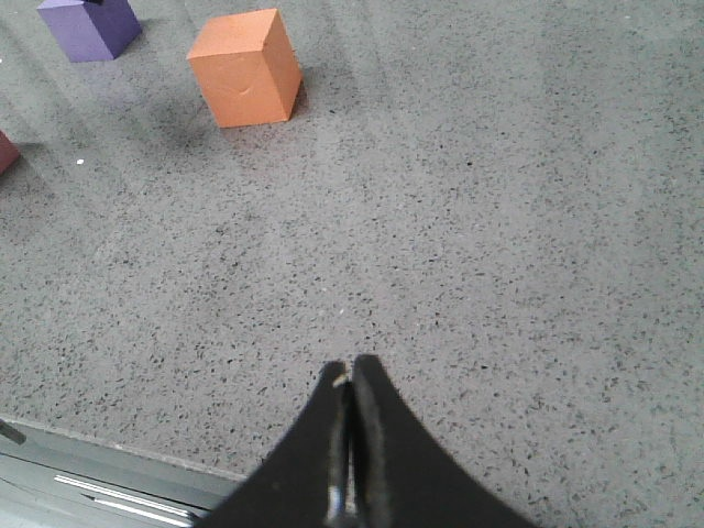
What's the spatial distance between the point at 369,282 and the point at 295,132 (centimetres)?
16.3 cm
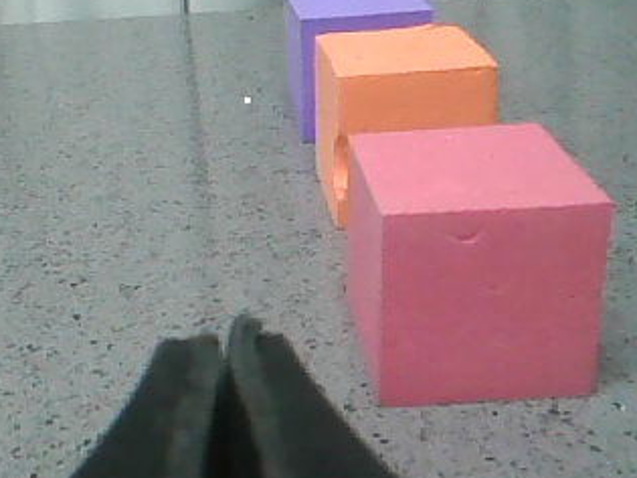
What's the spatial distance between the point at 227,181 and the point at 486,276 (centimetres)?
18.3 cm
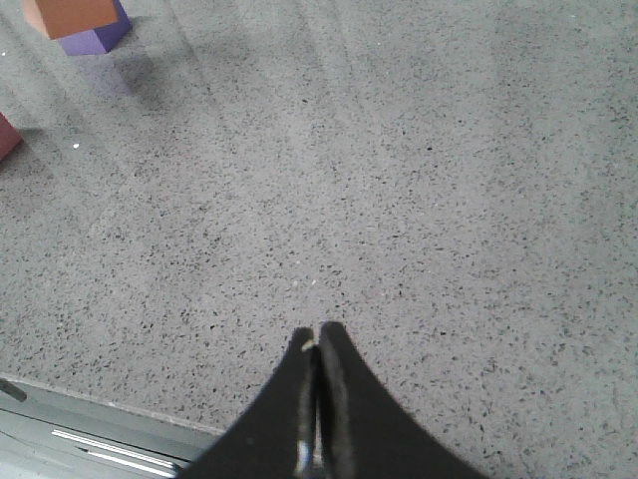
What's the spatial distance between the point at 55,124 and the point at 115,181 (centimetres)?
13.8 cm
